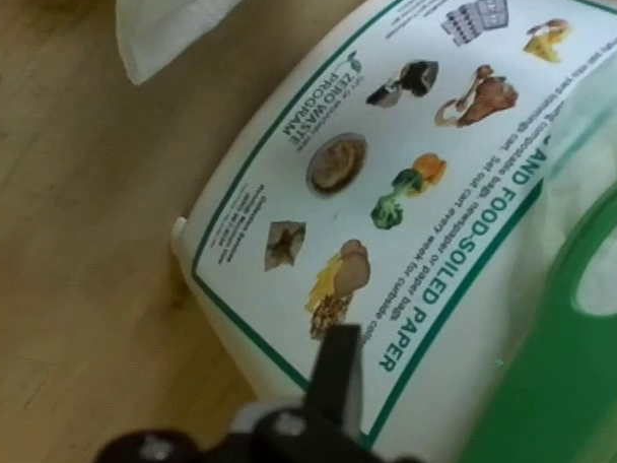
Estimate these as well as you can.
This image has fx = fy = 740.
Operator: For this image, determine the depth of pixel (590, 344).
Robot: About 7.8 inches.
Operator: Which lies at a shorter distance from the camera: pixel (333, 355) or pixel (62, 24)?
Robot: Pretty sure it's pixel (333, 355).
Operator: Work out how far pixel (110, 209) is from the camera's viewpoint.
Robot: Estimated at 12.7 inches.
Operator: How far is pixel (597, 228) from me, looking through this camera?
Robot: It's roughly 8.3 inches from the lens.
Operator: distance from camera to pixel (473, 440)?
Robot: About 8.3 inches.
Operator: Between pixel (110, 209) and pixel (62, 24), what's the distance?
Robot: It's about 3.2 inches.
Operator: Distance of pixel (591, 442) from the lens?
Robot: Depth: 7.6 inches.
